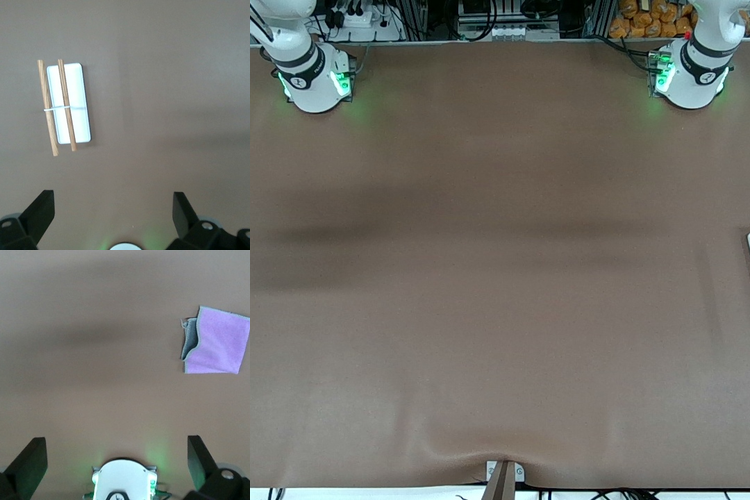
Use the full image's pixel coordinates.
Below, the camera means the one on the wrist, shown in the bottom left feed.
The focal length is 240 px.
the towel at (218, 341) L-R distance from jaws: 19 cm right.
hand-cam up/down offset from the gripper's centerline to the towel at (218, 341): 4 cm up.
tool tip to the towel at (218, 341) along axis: 33 cm.
